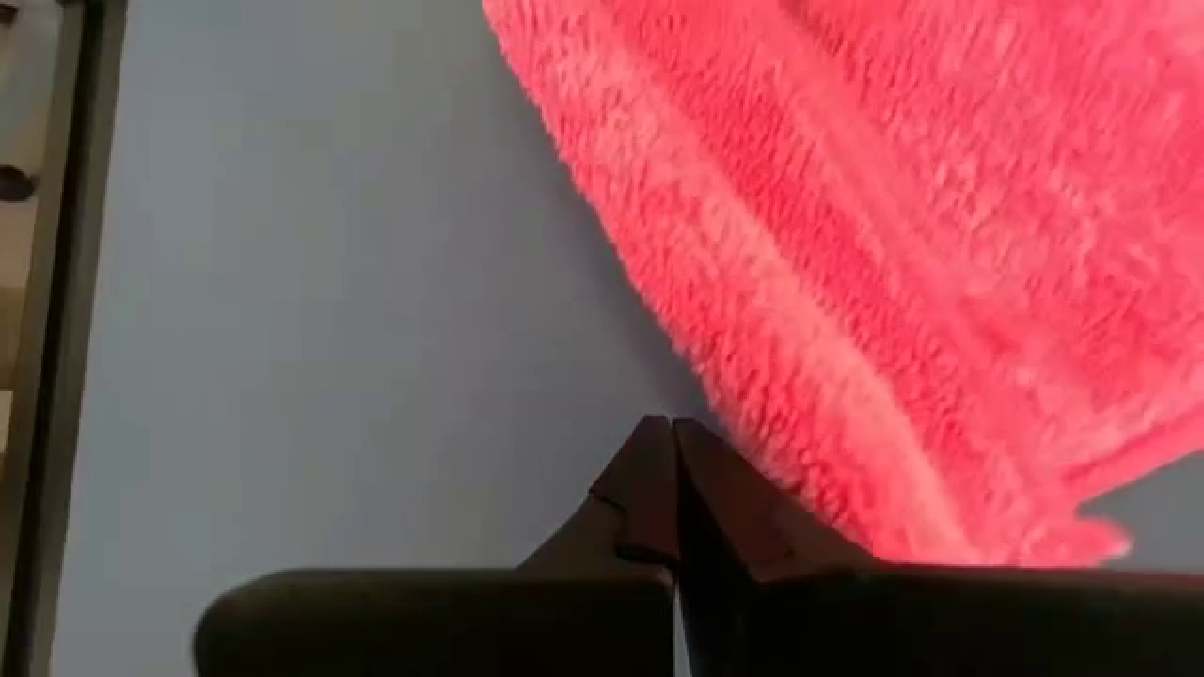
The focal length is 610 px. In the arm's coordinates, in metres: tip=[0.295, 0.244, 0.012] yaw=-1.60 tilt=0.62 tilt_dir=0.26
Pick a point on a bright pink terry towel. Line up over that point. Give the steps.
Bright pink terry towel: at (888, 177)
Going straight down, the gripper lands at: (667, 448)
Offset right in the image ≈ 0.045 m
Offset up in the image ≈ 0.053 m
Image right, in the arm's axes = (cos(yaw), sin(yaw)) = (cos(-1.60), sin(-1.60)) = (-0.029, -1.000)
Image up, in the arm's axes = (-sin(yaw), cos(yaw)) = (1.000, -0.029)
Move = offset right × image right + offset up × image up = 0.045 × (-0.029, -1.000) + 0.053 × (1.000, -0.029) = (0.052, -0.047) m
New position = tip + move = (0.295, 0.244) + (0.052, -0.047) = (0.347, 0.197) m
Distance to move = √(0.052² + (-0.047)²) = 0.070 m
Lined up before the move (within 0.02 m)? 0.070 ≥ 0.02, so no
